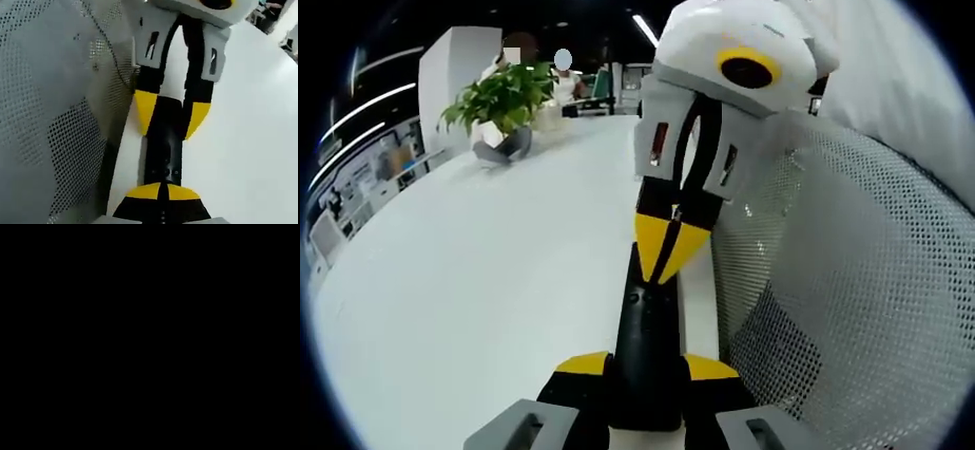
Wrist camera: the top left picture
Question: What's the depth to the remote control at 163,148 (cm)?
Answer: about 14.1 cm

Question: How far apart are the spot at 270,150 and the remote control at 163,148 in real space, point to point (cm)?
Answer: about 20.7 cm

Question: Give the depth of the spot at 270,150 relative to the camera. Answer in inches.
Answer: about 6.9 in

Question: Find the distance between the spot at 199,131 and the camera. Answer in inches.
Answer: about 6.6 in

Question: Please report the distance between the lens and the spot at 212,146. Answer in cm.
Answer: about 16.3 cm

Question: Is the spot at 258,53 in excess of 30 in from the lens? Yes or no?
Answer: no

